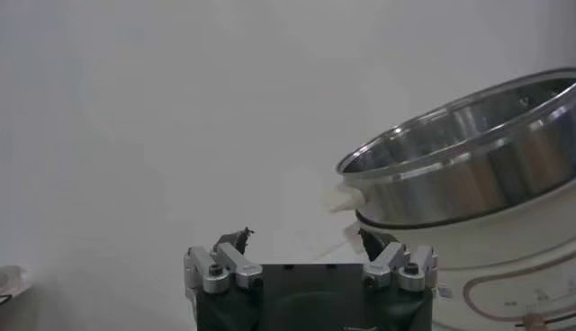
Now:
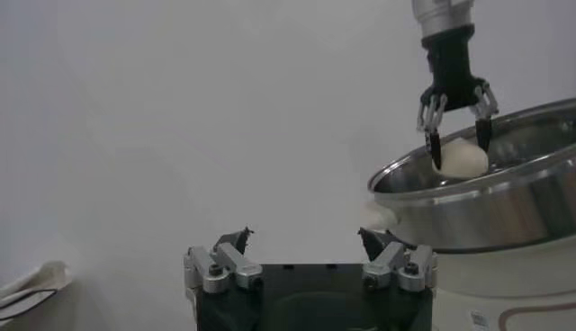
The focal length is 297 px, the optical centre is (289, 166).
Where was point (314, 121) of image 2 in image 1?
[284, 109]
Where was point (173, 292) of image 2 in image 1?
[144, 291]
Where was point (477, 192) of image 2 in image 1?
[440, 165]
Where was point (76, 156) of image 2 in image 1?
[29, 152]
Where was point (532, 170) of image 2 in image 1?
[489, 139]
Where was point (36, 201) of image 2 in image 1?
out of view
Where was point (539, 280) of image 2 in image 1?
[499, 247]
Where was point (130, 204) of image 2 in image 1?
[93, 201]
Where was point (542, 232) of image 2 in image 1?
[500, 201]
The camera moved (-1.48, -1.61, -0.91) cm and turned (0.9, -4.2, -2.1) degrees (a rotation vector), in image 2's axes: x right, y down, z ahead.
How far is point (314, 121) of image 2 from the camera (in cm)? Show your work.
Same point in image 1: (284, 109)
Lens distortion: small
Corrected for the turn = (284, 109) rotated by (-0.9, 4.2, 2.1) degrees = (308, 114)
Disparity in y = 114 − 121 = -7 px, too small to triangulate
Depth ≈ 66.2 cm
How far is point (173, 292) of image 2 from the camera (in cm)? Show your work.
Same point in image 1: (144, 291)
Lens distortion: small
Corrected for the turn = (144, 291) rotated by (-0.9, 4.2, 2.1) degrees = (165, 287)
Disparity in x = 165 − 173 = -8 px, too small to triangulate
Depth ≈ 66.4 cm
